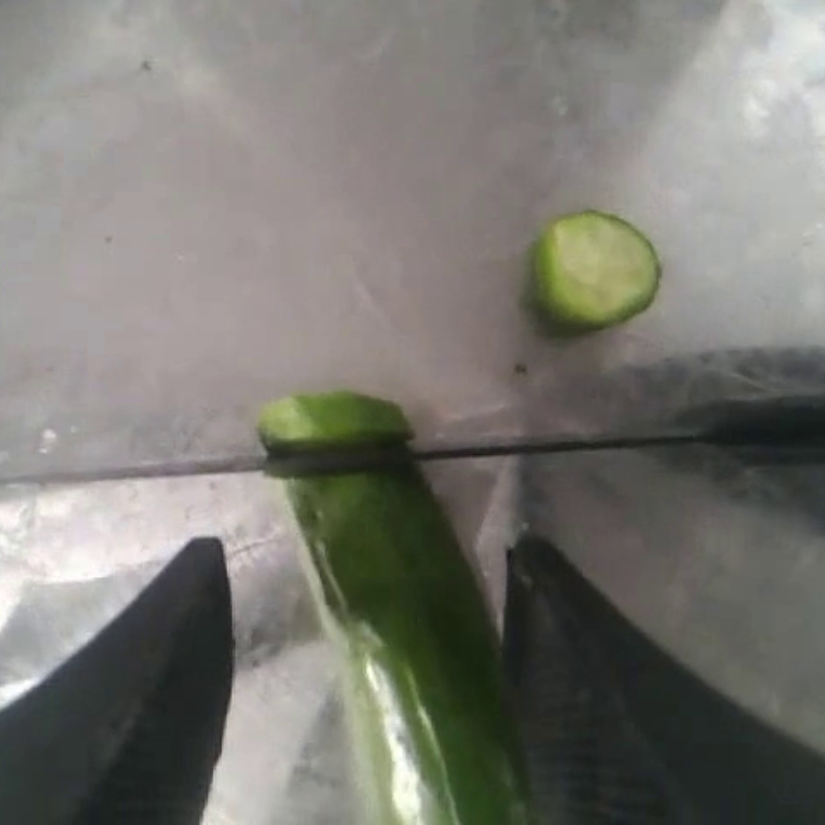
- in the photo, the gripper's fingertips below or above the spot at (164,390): below
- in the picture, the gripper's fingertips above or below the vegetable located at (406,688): above
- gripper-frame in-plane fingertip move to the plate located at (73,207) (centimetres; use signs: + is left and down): (+5.2, -4.7)
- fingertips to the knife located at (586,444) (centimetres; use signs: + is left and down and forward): (-4.1, -0.4, +4.2)
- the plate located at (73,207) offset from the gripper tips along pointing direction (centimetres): 5.0
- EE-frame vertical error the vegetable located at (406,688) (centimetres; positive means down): +0.9
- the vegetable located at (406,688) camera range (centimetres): 11.6
